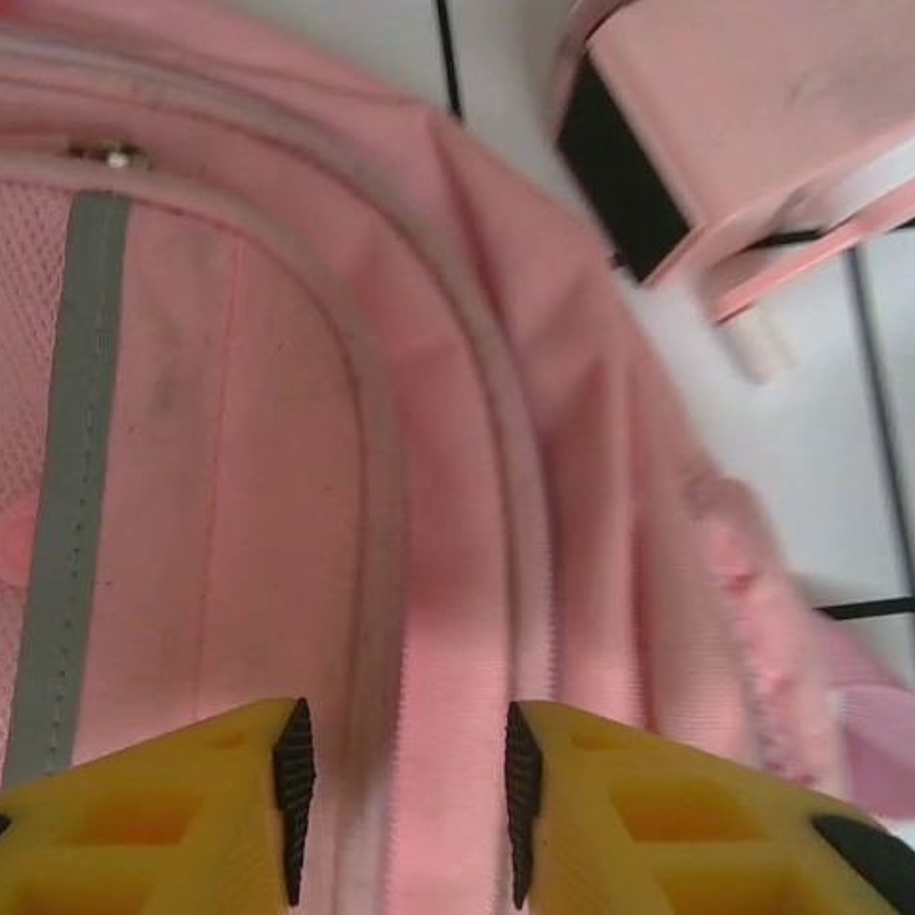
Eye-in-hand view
[request] What distance is the pink box @ x=763, y=134 from the camera at in cm? Roughly is fine. Digits only.
[reply] 15
[request] left shift needed to align gripper with the pink box @ x=763, y=134? Answer yes or no.
[reply] No.
